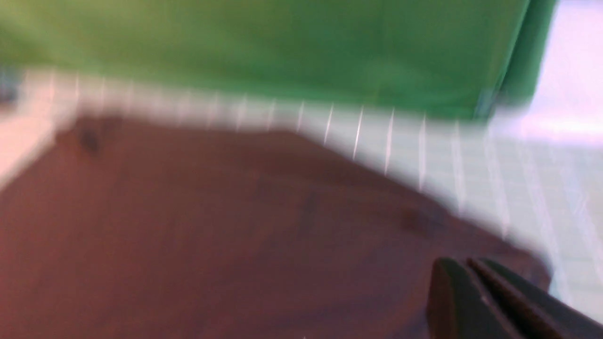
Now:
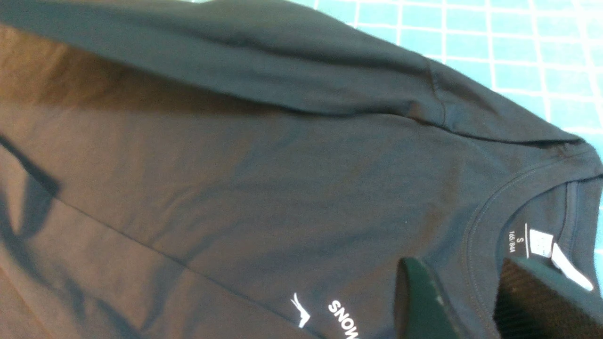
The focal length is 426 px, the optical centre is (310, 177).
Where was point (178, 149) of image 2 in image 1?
[214, 221]
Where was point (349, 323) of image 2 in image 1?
out of view
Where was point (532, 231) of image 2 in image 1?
hidden
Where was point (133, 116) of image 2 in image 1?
[180, 194]
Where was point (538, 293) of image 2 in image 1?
on the gripper
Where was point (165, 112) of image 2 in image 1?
[205, 192]
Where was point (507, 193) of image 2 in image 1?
hidden
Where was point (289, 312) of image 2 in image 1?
out of view
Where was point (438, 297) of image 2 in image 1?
on the gripper
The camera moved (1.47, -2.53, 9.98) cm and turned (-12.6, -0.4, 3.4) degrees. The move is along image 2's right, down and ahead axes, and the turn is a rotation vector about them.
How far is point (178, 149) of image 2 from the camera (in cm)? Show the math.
Match in image 1: (214, 221)
Lens distortion: small
Without the rotation = (214, 221) rotated by (12.6, 0.4, -3.4) degrees = (217, 133)
Shift in x = 217 - 178 = 39 px
Pixels from centre = 217 - 310 = -93 px
Depth = (focal length * move right - pixels from centre * move ahead) / shift = (426 * 1.47 - (-93) * 9.98) / 39 = (626.22 - (-928.14)) / 39 = 1554.36 / 39 = 39.9 cm
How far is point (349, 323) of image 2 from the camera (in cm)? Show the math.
Match in image 1: out of view, so can't triangulate
Estimated depth ~ 32.1 cm
